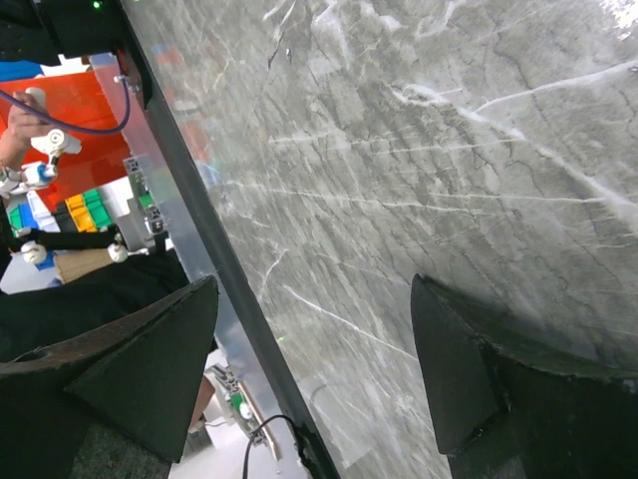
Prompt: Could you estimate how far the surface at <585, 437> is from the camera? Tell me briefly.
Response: 53 mm, roughly.

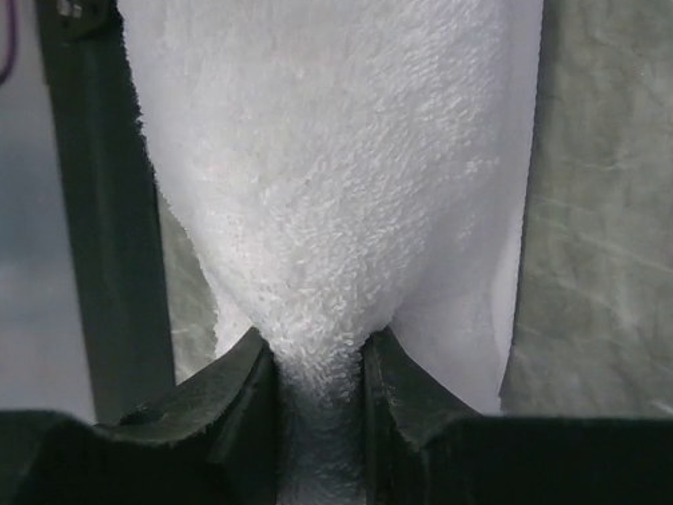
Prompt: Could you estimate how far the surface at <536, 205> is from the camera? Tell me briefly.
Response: 152 mm, roughly.

